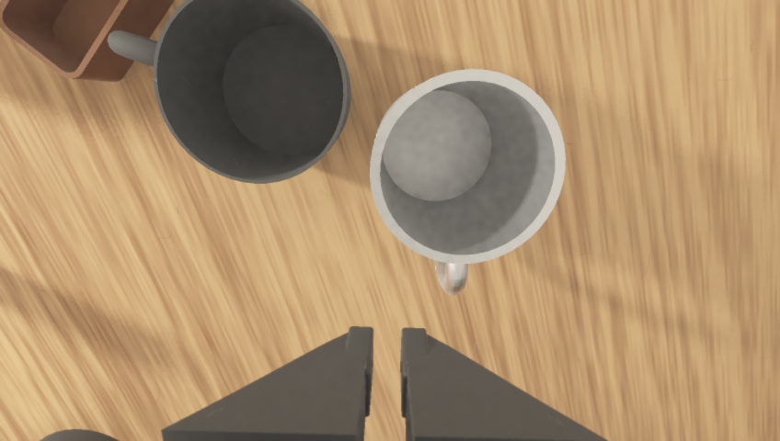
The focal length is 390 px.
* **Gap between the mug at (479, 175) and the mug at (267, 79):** 0.015m
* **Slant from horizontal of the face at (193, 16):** 89 degrees
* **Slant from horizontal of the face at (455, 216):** 90 degrees
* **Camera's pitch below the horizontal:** 73 degrees
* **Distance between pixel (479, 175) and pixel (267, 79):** 0.134m
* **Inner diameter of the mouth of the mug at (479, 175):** 0.066m
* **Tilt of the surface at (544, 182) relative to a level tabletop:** 90 degrees
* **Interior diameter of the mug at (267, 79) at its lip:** 0.077m
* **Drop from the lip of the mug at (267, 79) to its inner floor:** 0.059m
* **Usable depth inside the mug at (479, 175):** 0.088m
